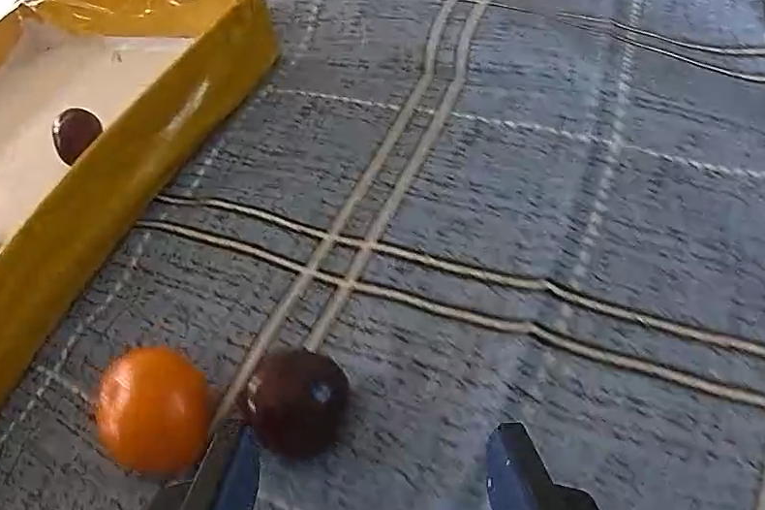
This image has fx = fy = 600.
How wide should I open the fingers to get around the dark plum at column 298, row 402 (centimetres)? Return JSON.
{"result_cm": 2.7}
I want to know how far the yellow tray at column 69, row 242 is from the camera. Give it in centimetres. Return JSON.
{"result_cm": 19.9}
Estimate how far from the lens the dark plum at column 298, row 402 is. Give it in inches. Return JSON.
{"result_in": 6.0}
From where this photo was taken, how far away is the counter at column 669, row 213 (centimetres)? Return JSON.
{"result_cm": 18.2}
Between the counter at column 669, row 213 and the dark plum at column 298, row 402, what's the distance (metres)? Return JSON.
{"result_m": 0.135}
